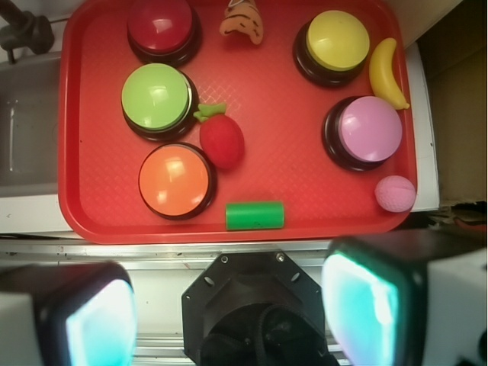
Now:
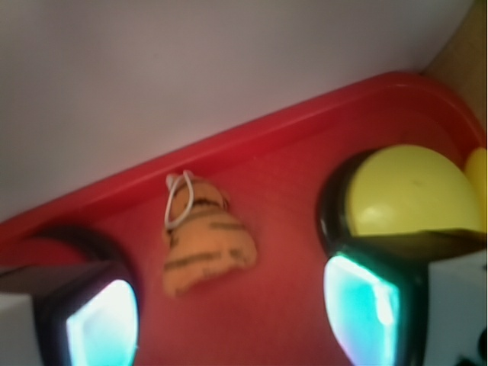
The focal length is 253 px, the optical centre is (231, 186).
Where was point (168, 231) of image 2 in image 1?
[229, 8]
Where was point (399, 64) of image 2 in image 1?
out of view
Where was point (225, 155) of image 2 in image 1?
out of view
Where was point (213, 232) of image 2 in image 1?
[249, 10]
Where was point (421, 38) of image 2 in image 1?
out of view
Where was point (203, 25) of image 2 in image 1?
out of view
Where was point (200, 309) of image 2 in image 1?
[227, 58]
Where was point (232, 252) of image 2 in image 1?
[254, 22]
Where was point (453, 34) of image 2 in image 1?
out of view
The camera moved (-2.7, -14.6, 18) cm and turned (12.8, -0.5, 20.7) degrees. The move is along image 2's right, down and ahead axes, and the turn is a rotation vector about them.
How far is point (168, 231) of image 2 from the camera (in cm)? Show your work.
Same point in image 1: (229, 8)
Lens distortion: too large to triangulate
Depth by eye ≈ 12.9 cm
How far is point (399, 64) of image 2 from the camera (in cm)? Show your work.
Same point in image 1: out of view, so can't triangulate
Depth by eye ≈ 15.7 cm
